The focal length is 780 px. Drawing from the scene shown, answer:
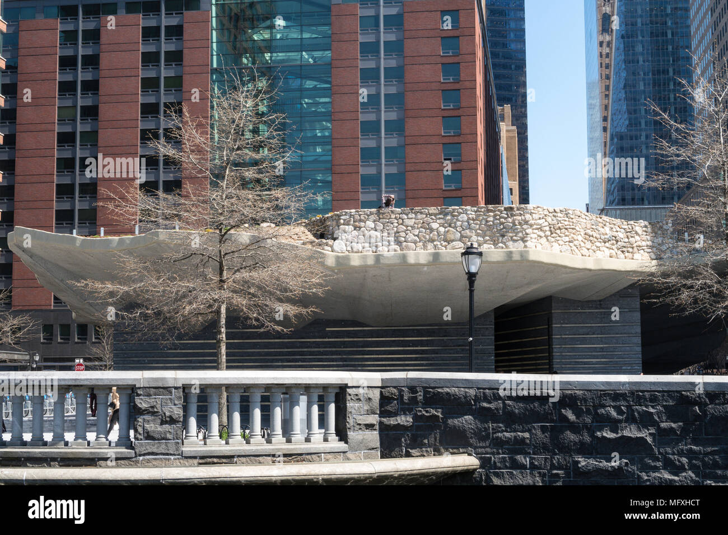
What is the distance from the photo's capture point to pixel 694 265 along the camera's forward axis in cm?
2302

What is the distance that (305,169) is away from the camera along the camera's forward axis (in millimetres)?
63688

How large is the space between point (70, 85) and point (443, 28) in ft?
108

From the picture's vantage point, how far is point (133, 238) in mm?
21828

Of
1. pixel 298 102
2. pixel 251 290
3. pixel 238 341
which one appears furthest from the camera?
pixel 298 102

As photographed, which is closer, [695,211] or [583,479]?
[583,479]

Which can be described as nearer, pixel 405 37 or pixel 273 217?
pixel 273 217

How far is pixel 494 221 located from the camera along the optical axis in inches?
891

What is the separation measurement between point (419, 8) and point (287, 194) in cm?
4832

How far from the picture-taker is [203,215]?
20453mm

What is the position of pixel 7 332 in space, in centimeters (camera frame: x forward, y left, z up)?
(4559, 2096, -384)

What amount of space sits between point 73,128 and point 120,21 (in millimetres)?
10391

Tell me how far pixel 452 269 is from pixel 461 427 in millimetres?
13248

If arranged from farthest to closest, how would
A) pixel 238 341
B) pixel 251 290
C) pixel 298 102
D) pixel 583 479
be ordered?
pixel 298 102
pixel 238 341
pixel 251 290
pixel 583 479

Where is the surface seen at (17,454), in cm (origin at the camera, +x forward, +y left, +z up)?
(817, 365, -197)

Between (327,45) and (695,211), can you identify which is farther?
(327,45)

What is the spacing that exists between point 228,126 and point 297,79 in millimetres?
44969

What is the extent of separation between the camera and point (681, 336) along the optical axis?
35.8 m

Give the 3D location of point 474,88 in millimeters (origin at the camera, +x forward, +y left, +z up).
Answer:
(64312, -9175, 14889)

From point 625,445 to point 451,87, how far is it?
57502mm

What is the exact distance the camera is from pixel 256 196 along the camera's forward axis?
20.4 m

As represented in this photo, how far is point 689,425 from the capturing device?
936 centimetres

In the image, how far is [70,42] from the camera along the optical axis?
2719 inches
